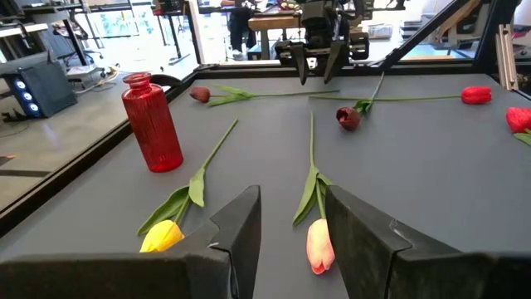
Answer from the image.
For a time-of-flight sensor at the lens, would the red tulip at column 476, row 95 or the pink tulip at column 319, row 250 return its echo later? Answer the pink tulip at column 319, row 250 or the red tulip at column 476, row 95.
the red tulip
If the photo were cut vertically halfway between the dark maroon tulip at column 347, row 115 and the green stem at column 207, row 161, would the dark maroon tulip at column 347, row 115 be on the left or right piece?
right
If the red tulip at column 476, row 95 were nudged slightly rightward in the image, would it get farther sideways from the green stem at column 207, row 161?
yes
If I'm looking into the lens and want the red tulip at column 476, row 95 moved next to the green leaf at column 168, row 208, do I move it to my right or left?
right
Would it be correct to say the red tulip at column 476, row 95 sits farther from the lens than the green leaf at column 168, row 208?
yes
